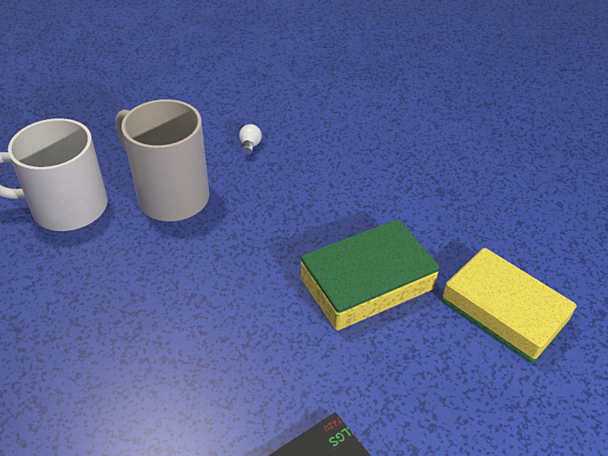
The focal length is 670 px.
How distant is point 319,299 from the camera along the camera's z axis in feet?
1.929

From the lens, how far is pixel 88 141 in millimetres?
624

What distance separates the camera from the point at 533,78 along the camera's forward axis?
85.8cm

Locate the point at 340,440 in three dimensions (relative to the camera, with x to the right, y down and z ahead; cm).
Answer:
(2.8, 15.9, 49.8)

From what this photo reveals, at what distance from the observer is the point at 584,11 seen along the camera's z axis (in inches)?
38.72

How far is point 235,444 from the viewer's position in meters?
0.505

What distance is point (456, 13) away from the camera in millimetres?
972

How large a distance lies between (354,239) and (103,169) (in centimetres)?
29.3

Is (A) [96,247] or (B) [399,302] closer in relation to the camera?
(B) [399,302]

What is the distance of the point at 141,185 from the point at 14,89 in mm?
294

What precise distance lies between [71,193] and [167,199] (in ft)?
0.290

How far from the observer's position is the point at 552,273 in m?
0.630

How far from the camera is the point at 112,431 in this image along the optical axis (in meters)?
0.510

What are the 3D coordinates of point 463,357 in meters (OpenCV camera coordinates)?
(0.135, 0.110, 0.563)

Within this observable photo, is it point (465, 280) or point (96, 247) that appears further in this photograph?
point (96, 247)

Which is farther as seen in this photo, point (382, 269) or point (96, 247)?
point (96, 247)

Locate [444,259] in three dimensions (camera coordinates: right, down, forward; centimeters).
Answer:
(13.5, 3.0, 64.0)

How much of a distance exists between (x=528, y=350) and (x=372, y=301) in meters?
0.135

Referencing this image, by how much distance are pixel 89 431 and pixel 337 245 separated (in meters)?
0.258

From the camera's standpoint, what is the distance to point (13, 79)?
831mm

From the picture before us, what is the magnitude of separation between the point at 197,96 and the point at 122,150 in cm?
12.8
